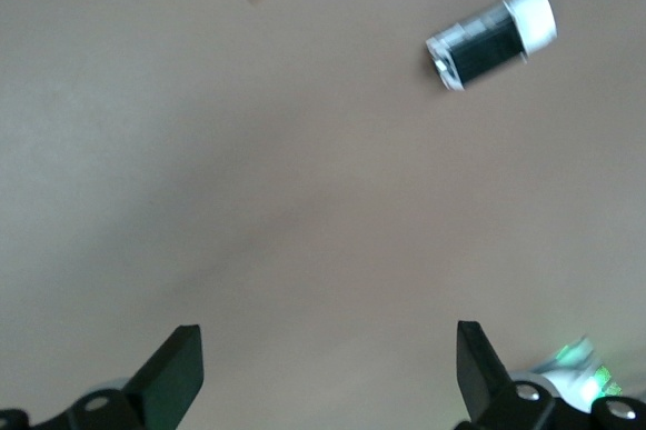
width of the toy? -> roughly 0.059m
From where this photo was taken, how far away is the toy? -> roughly 0.434m
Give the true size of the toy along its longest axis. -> roughly 0.137m
